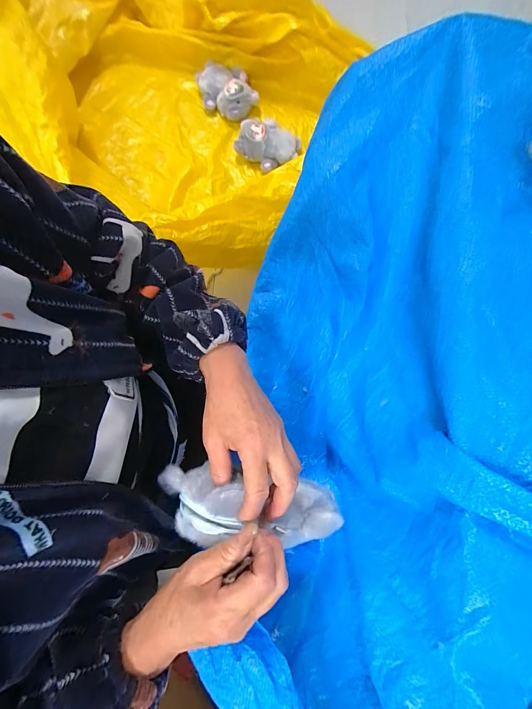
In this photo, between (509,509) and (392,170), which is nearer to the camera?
(509,509)

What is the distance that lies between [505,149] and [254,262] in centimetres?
49.0

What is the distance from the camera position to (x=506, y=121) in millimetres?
346

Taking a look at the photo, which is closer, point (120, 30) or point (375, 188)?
point (375, 188)

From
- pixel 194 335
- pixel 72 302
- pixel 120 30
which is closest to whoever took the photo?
pixel 72 302

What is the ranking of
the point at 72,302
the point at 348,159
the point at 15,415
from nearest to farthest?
the point at 15,415, the point at 72,302, the point at 348,159

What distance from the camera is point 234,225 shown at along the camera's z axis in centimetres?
64.2

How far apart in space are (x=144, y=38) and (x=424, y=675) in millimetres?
1425

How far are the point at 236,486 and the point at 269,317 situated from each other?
26.8 cm

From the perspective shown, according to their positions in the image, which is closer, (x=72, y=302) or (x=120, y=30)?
(x=72, y=302)

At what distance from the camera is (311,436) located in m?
0.47

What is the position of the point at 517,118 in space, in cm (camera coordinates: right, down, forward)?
(29.4, -27.6, 34.8)

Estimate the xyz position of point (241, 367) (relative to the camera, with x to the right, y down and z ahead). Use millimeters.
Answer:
(-23, 12, 285)

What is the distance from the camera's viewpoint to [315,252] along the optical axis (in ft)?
1.46

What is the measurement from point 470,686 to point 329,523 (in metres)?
0.14

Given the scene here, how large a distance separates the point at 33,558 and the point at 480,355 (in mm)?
391

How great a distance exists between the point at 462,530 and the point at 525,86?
0.50 metres

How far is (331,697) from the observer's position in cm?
32.6

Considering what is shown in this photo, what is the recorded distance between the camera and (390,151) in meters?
0.42

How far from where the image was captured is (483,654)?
0.755ft

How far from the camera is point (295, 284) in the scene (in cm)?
45.9

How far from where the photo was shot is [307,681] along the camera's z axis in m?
0.34
